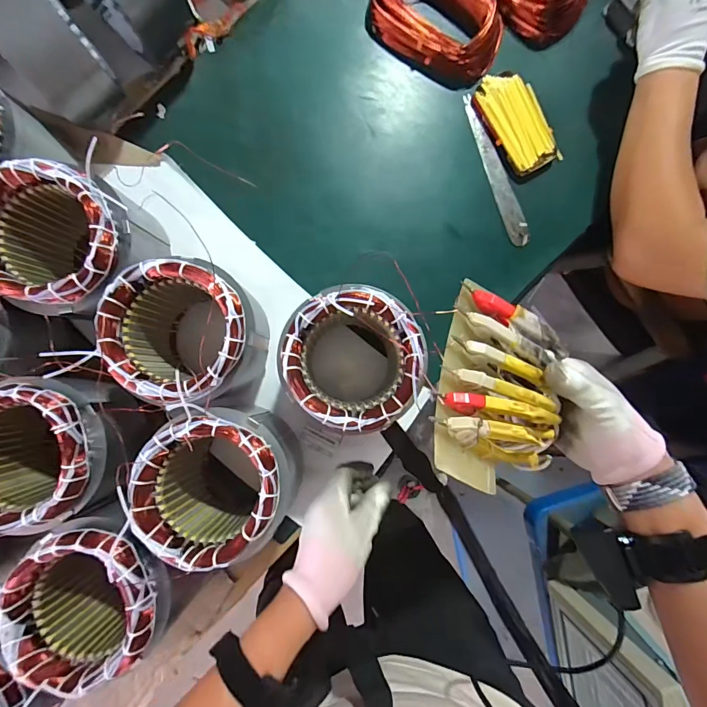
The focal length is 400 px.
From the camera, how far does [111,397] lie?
0.458 m

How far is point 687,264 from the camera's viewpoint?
19.02 inches

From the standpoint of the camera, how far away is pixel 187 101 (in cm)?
54.4

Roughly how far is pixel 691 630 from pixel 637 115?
0.586m

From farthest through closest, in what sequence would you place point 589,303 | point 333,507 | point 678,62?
1. point 589,303
2. point 678,62
3. point 333,507

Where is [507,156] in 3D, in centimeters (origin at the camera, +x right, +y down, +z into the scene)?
(22.3, -28.3, 57.1)

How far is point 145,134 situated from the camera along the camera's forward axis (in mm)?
546

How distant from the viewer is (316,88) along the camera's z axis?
55.6 centimetres

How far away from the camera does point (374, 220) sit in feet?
1.877

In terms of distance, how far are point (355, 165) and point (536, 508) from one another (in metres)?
0.639

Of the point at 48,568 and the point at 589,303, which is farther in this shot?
the point at 589,303

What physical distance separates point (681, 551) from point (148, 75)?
80.2cm

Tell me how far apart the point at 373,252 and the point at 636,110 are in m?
0.394

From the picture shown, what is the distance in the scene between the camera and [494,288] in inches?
22.53

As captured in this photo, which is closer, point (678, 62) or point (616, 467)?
point (616, 467)

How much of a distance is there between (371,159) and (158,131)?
0.967ft

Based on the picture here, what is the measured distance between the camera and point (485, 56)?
568 millimetres

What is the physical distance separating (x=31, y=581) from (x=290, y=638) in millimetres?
266

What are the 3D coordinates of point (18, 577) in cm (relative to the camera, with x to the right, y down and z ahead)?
(-31.2, 20.9, 36.8)

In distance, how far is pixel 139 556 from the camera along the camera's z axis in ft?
1.276

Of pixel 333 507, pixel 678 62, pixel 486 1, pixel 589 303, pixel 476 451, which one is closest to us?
pixel 476 451

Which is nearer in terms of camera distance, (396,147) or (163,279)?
(163,279)

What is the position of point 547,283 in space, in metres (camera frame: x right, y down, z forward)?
(0.662, -0.240, 1.350)
